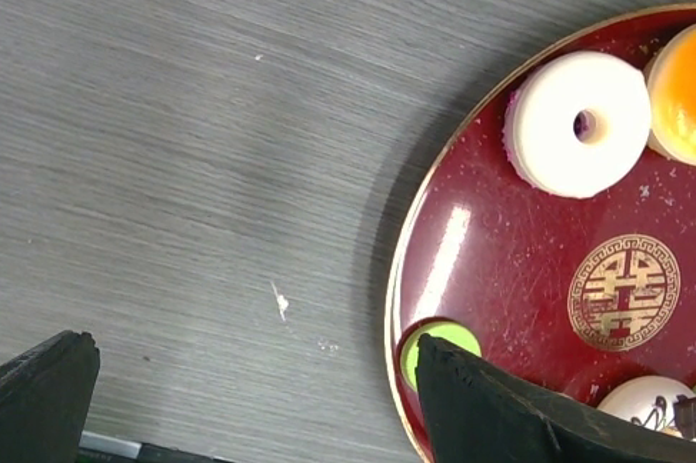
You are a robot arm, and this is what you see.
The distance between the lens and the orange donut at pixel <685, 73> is 26.7 cm.
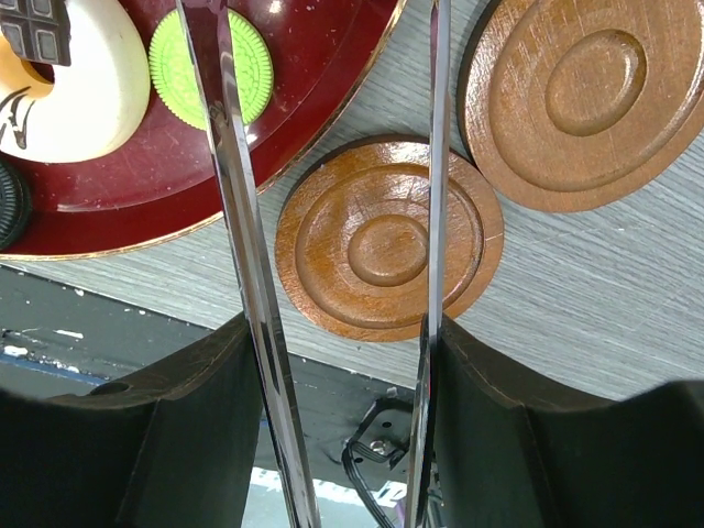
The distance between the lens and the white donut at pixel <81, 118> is 14.0 cm.
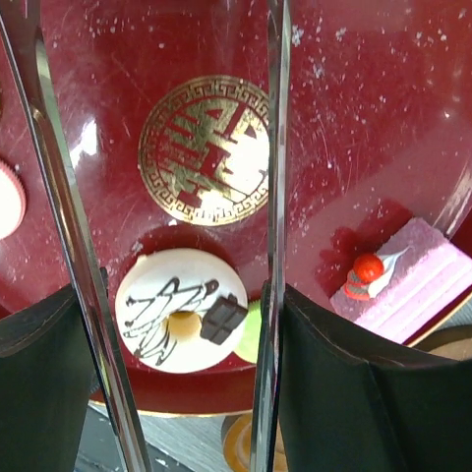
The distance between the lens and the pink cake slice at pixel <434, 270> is 18.4 cm.
